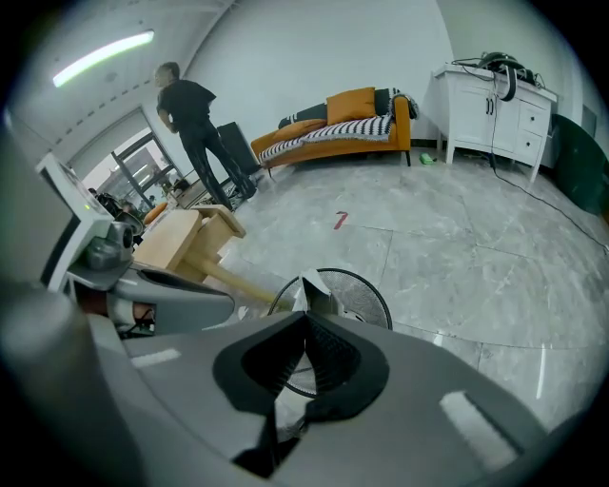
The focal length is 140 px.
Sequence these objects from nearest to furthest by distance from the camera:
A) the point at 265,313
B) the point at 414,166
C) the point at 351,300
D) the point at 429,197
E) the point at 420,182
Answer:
the point at 351,300
the point at 265,313
the point at 429,197
the point at 420,182
the point at 414,166

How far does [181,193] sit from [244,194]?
1.87 metres

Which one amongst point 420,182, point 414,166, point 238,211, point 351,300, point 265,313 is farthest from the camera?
point 238,211

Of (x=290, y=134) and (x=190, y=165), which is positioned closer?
(x=290, y=134)

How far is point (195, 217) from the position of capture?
0.923 feet

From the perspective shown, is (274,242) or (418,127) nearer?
(274,242)

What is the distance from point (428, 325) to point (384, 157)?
141.1cm

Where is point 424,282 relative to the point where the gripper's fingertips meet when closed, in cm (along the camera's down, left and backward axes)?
(9.2, -41.8, -30.5)

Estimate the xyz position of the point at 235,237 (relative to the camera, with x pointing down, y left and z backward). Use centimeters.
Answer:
(-3.4, 56.5, -106.6)

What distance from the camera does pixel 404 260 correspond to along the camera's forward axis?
496 mm

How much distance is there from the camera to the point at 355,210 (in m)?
0.79

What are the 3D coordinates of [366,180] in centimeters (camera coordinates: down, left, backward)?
(-45.5, -44.1, -97.5)

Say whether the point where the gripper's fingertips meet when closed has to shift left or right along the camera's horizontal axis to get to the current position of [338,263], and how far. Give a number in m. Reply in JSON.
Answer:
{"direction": "right", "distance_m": 0.138}

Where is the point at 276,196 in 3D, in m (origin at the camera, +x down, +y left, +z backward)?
(-0.426, 0.290, -1.305)

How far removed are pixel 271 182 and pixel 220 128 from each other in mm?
1441

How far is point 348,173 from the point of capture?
1.14 m

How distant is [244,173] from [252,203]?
351 millimetres

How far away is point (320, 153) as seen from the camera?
3.955 ft

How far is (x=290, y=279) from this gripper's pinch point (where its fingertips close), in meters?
0.54

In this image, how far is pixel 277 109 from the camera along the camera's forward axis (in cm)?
155.3

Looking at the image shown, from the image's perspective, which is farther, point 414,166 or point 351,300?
point 414,166

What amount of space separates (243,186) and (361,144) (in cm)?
121.7

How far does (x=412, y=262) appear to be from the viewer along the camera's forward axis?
1.570ft

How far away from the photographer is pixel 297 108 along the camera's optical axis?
145.6 cm

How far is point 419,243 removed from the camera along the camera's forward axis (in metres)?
0.51

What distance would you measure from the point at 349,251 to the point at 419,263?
28.6 cm

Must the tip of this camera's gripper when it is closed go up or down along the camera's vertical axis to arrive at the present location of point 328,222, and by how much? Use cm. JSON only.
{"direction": "up", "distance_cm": 16.3}
